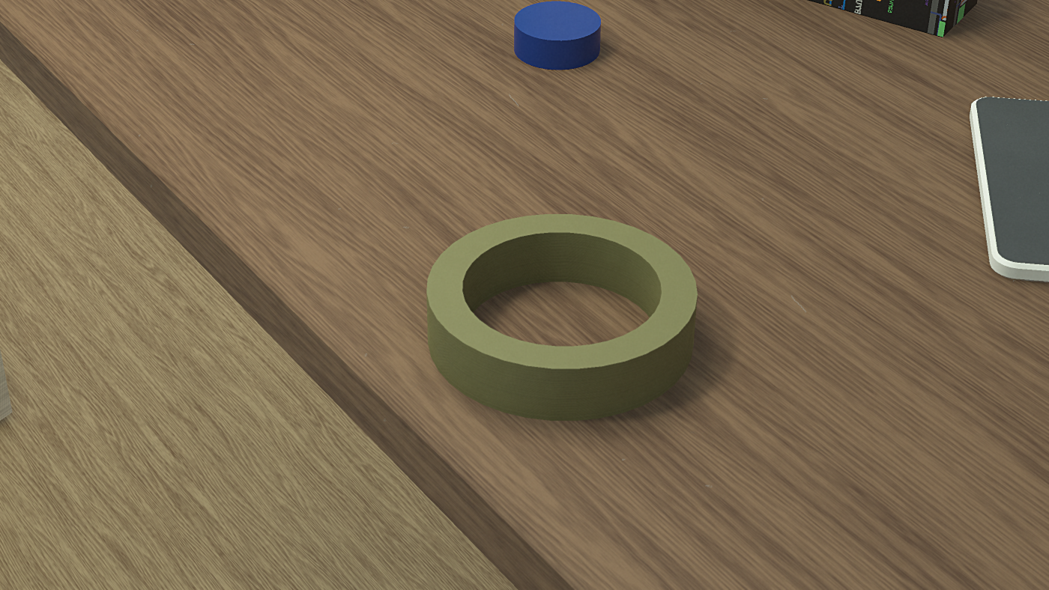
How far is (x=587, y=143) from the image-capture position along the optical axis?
0.838m

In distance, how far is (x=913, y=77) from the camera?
0.893 m

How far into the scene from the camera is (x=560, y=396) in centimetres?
66.8

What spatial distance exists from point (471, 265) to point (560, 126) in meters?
0.155

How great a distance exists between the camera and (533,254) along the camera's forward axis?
29.06 inches

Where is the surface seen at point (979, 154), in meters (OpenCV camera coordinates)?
(0.202, -0.062, 0.820)

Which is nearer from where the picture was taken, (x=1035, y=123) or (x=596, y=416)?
(x=596, y=416)

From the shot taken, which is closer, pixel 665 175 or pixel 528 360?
pixel 528 360

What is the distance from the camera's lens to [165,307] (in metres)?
2.324

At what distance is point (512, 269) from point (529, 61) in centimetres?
19.1

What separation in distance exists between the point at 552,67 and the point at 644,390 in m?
0.262

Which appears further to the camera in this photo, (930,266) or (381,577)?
(381,577)

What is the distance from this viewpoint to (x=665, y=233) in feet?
2.551

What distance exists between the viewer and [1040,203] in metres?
0.785

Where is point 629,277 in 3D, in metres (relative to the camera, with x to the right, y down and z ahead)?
(0.042, -0.007, 0.732)

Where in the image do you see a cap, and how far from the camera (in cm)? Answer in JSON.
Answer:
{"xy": [557, 35], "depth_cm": 89.0}

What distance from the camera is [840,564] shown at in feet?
2.015

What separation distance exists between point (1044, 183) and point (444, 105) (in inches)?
10.79
